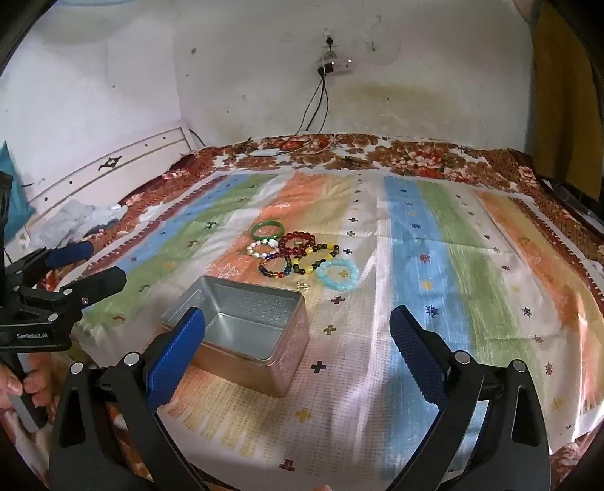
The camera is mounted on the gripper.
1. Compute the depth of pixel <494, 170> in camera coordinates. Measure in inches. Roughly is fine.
Approximately 28 in.
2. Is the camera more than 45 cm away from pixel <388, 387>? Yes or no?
No.
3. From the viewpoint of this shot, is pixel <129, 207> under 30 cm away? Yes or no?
No.
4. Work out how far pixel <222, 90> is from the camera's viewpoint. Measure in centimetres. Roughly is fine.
Roughly 106 cm from the viewpoint.
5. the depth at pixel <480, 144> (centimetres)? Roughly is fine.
That's 84 cm.
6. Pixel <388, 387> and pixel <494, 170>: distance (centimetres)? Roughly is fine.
That's roughly 103 cm.
